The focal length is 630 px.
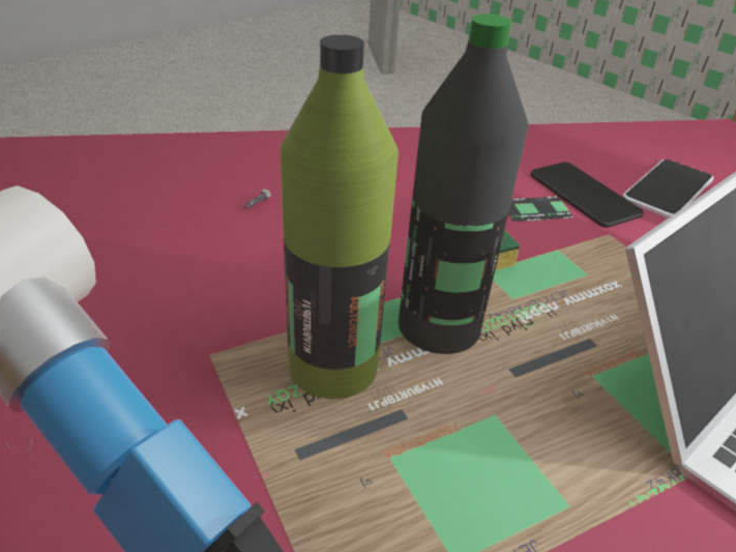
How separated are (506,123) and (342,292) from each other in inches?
7.22

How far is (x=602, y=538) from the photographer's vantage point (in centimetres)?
48.8

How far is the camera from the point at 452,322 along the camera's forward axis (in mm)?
606

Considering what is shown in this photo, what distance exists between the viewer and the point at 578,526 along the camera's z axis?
0.494m

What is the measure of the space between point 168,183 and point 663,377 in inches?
25.85

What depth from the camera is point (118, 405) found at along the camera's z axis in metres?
0.310

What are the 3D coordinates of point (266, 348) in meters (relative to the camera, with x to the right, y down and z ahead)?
(-0.102, 0.073, 0.626)

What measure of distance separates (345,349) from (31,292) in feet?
0.902

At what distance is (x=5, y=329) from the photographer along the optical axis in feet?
1.011

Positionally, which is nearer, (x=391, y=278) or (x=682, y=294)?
(x=682, y=294)

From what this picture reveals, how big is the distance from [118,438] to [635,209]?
753 millimetres

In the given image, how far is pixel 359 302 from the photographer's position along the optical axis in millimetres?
513

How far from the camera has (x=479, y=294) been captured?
0.595 m

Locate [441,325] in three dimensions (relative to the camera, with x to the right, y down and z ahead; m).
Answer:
(0.071, 0.048, 0.609)

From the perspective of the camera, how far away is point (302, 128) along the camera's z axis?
439 mm

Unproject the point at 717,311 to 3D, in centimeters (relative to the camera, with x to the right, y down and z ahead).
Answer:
(31.0, 3.1, 56.4)

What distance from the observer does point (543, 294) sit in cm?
71.6

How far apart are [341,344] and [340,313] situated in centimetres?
3.6

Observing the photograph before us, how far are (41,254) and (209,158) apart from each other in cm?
61.5
